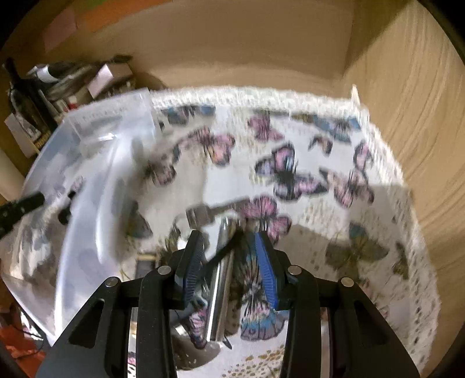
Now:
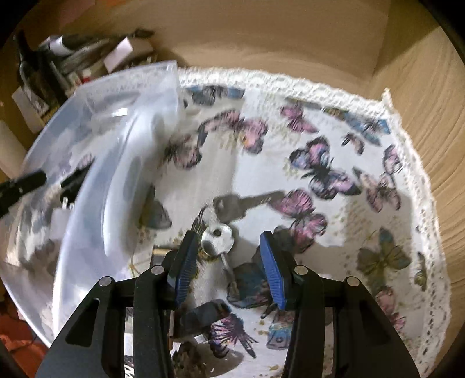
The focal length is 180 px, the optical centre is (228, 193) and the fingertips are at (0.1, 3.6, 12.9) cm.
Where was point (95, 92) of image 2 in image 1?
[82, 118]
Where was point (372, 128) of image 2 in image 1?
[342, 127]
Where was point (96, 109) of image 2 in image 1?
[83, 134]
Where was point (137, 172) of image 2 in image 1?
[122, 191]
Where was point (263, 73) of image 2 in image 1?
[230, 88]
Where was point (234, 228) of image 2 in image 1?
[204, 234]
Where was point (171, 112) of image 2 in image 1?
[149, 134]
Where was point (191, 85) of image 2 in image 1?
[167, 107]
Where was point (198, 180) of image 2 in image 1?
[174, 194]
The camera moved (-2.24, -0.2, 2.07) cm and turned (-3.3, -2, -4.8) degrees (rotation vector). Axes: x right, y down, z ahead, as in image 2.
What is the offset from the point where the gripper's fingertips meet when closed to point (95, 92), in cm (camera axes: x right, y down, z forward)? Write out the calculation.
Match in image 1: (82, 118)
Lens distortion: too large to triangulate
Estimated depth ~ 16.4 cm
Right of the camera ~ -17.9 cm
Down from the camera ~ -13.6 cm
From the fingertips = (right, down, depth) - fingertips = (-17.9, -13.6, 16.4) - (0.1, 3.6, 12.9) = (-18.0, -17.2, 3.5) cm
Between the fingers? no
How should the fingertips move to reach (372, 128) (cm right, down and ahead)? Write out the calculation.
Match in image 1: (342, 127)
Lens distortion: too large to triangulate
Estimated depth ~ 18.4 cm
Right of the camera ~ 20.9 cm
Down from the camera ~ -9.4 cm
From the fingertips = (right, down, depth) - fingertips = (20.9, -9.4, 18.4) - (0.1, 3.6, 12.9) = (20.8, -13.0, 5.5) cm
Between the fingers? no
